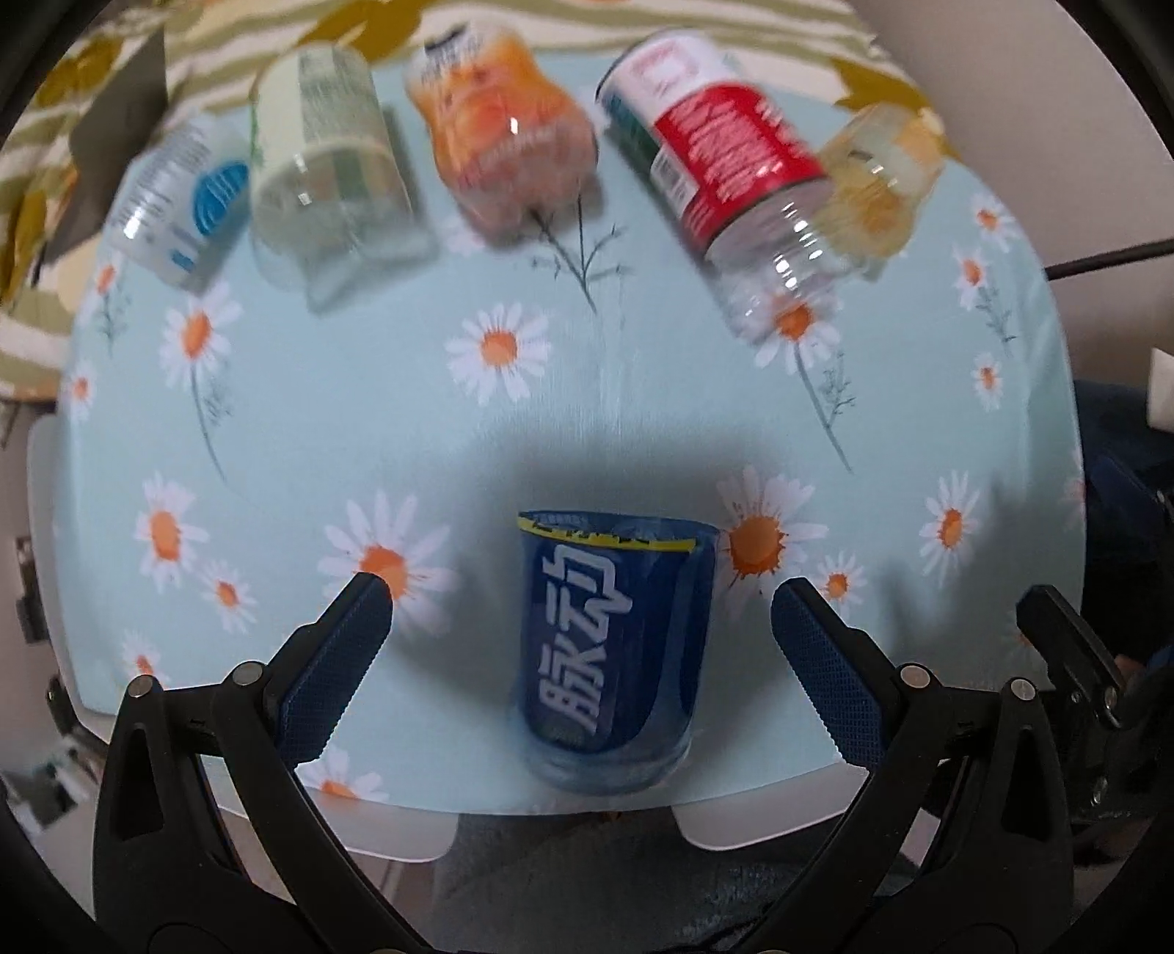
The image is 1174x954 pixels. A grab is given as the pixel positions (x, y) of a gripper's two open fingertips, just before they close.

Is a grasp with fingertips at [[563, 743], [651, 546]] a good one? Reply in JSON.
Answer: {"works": false, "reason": "too_narrow"}

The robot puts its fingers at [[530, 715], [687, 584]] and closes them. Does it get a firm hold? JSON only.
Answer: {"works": false, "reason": "too_narrow"}

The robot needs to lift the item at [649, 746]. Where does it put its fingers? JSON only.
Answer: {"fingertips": [[486, 644], [720, 644]]}

